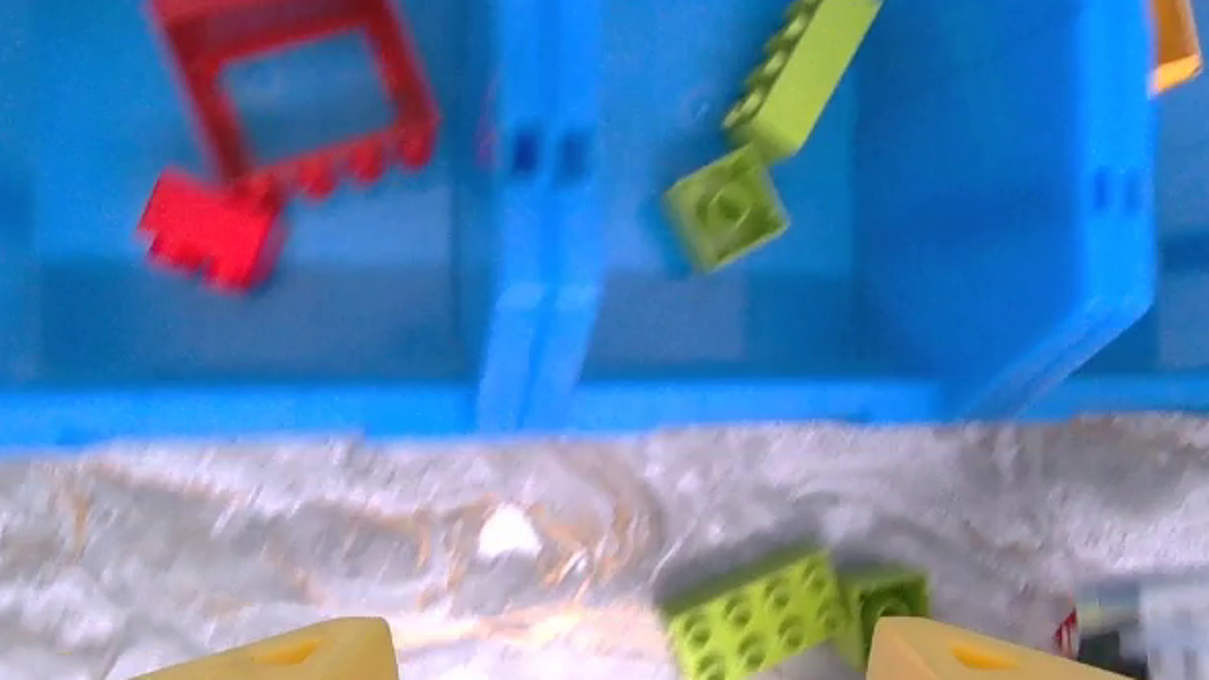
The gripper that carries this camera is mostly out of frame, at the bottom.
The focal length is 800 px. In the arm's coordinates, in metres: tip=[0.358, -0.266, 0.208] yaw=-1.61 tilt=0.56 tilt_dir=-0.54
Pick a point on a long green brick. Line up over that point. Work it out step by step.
Long green brick: at (801, 60)
Where the gripper would land: (472, 484)
Gap right in the image: about 0.104 m
Gap up in the image: about 0.144 m
Image right, in the arm's axes = (cos(yaw), sin(yaw)) = (cos(-1.61), sin(-1.61)) = (-0.039, -0.999)
Image up, in the arm's axes = (-sin(yaw), cos(yaw)) = (0.999, -0.039)
Move = gap right * image right + gap up * image up = 0.104 * (-0.039, -0.999) + 0.144 * (0.999, -0.039) = (0.140, -0.110) m
Goal = tip + move = (0.358, -0.266) + (0.140, -0.110) = (0.498, -0.376) m
Distance to move = sqrt(0.140^2 + (-0.110)^2) = 0.178 m
Lined up already (within 0.02 m)? 0.178 >= 0.02, so no
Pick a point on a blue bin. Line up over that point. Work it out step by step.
Blue bin: at (264, 413)
Where the gripper would land: (472, 484)
Gap right in the image: about -0.059 m
Gap up in the image: about 0.027 m
Image right, in the arm's axes = (cos(yaw), sin(yaw)) = (cos(-1.61), sin(-1.61)) = (-0.039, -0.999)
Image up, in the arm's axes = (-sin(yaw), cos(yaw)) = (0.999, -0.039)
Move = gap right * image right + gap up * image up = -0.059 * (-0.039, -0.999) + 0.027 * (0.999, -0.039) = (0.029, 0.058) m
Goal = tip + move = (0.358, -0.266) + (0.029, 0.058) = (0.387, -0.208) m
Distance to move = sqrt(0.029^2 + 0.058^2) = 0.065 m
Lined up already (within 0.02 m)? 0.065 >= 0.02, so no
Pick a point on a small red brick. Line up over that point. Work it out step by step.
Small red brick: at (207, 223)
Where the gripper would land: (472, 484)
Gap right in the image: about -0.078 m
Gap up in the image: about 0.079 m
Image right, in the arm's axes = (cos(yaw), sin(yaw)) = (cos(-1.61), sin(-1.61)) = (-0.039, -0.999)
Image up, in the arm's axes = (-sin(yaw), cos(yaw)) = (0.999, -0.039)
Move = gap right * image right + gap up * image up = -0.078 * (-0.039, -0.999) + 0.079 * (0.999, -0.039) = (0.082, 0.075) m
Goal = tip + move = (0.358, -0.266) + (0.082, 0.075) = (0.440, -0.191) m
Distance to move = sqrt(0.082^2 + 0.075^2) = 0.111 m
Lined up already (within 0.02 m)? 0.111 >= 0.02, so no
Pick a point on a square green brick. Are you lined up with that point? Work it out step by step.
Square green brick: at (726, 205)
Where the gripper would land: (472, 484)
Gap right in the image: about 0.084 m
Gap up in the image: about 0.097 m
Image right, in the arm's axes = (cos(yaw), sin(yaw)) = (cos(-1.61), sin(-1.61)) = (-0.039, -0.999)
Image up, in the arm's axes = (-sin(yaw), cos(yaw)) = (0.999, -0.039)
Move = gap right * image right + gap up * image up = 0.084 * (-0.039, -0.999) + 0.097 * (0.999, -0.039) = (0.094, -0.088) m
Goal = tip + move = (0.358, -0.266) + (0.094, -0.088) = (0.452, -0.354) m
Distance to move = sqrt(0.094^2 + (-0.088)^2) = 0.129 m
Lined up (within 0.02 m)? 0.129 >= 0.02, so no
